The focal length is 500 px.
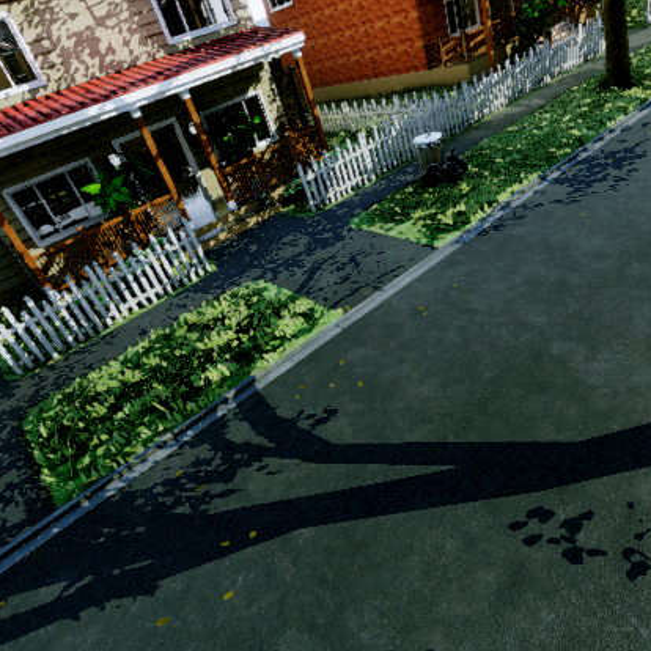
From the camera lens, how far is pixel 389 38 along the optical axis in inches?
815

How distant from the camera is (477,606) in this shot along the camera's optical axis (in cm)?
363

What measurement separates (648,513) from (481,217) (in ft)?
21.7

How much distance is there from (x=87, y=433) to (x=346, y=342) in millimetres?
3744

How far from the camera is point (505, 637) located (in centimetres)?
339

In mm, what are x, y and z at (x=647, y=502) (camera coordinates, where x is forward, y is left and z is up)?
(3853, -2582, -1417)

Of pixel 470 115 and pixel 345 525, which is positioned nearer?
pixel 345 525

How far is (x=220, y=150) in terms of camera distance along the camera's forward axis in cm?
1298

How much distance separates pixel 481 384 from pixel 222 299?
5.10 meters

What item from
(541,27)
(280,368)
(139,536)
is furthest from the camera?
(541,27)

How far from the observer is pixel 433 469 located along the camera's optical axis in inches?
189

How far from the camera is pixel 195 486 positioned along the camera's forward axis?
568cm

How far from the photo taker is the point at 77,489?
6321mm

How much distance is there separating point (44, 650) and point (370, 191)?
34.5 feet

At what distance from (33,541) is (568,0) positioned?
25461mm

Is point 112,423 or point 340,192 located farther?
point 340,192

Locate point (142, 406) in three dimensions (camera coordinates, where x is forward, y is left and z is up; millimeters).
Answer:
(7385, 2614, -1175)

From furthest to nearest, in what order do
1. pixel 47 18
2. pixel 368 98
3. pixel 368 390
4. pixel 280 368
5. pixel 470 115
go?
pixel 368 98 → pixel 470 115 → pixel 47 18 → pixel 280 368 → pixel 368 390

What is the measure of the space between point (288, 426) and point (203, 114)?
34.4ft

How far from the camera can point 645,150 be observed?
9.63 m

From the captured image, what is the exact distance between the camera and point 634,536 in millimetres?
3664

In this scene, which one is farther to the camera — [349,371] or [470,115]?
[470,115]

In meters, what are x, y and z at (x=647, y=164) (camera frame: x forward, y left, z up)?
(9.07, -5.97, 2.98)
